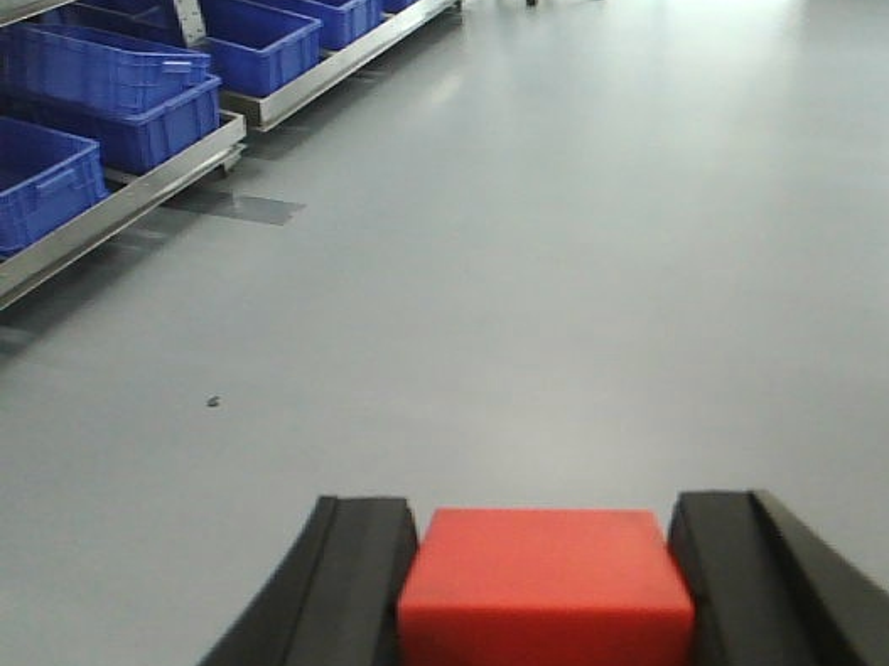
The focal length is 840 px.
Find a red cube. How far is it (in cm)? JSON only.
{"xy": [545, 646], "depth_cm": 9.7}
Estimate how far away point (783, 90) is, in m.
3.349
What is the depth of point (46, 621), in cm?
120.6
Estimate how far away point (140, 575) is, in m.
1.277
